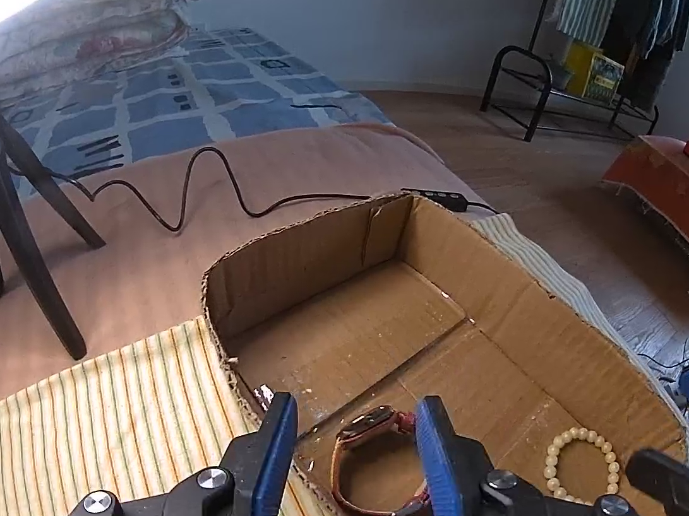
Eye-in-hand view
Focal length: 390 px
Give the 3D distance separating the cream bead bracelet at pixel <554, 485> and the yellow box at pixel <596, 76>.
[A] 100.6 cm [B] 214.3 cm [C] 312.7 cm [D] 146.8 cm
B
